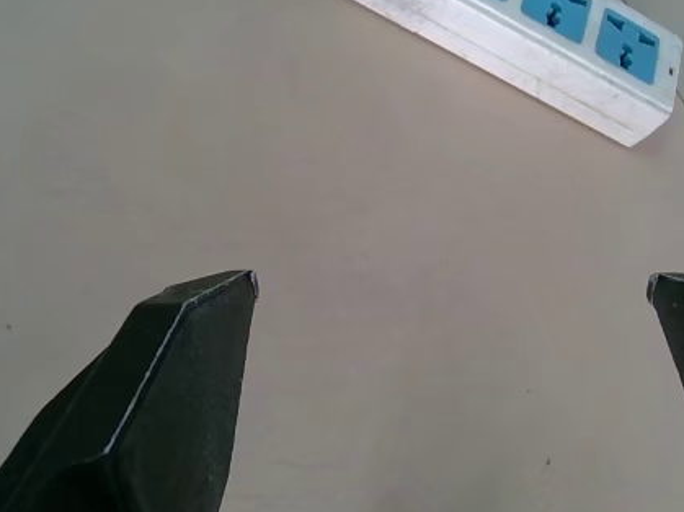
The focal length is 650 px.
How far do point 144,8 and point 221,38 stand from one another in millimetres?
32

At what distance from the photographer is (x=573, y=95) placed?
0.999ft

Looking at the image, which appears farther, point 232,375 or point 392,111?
point 392,111

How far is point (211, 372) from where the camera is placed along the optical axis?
0.085 meters

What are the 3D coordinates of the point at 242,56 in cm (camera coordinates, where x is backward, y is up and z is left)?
(-27.5, 8.5, 4.2)

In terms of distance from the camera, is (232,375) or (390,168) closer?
(232,375)

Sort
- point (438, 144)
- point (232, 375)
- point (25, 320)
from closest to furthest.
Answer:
point (232, 375) < point (25, 320) < point (438, 144)

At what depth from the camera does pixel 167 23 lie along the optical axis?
0.883 ft

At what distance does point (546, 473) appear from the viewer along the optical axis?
24.9cm

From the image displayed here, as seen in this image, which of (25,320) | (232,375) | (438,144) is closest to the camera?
(232,375)

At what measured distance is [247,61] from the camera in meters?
0.275

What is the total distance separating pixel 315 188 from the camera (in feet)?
0.871

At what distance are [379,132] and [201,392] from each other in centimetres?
21.7

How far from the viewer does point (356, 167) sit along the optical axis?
0.274 metres

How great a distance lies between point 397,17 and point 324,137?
0.246ft

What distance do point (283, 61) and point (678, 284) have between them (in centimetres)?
22.1

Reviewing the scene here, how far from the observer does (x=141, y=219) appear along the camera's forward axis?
0.792 ft

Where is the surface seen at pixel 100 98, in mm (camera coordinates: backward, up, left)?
(-251, 60, 91)

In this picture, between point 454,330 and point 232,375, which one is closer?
point 232,375

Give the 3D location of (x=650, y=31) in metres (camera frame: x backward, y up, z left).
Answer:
(-0.312, 0.115, -0.158)

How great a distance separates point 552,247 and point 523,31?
0.328 feet

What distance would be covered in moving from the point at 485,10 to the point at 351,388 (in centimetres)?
17.6

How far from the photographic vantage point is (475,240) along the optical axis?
0.280 meters
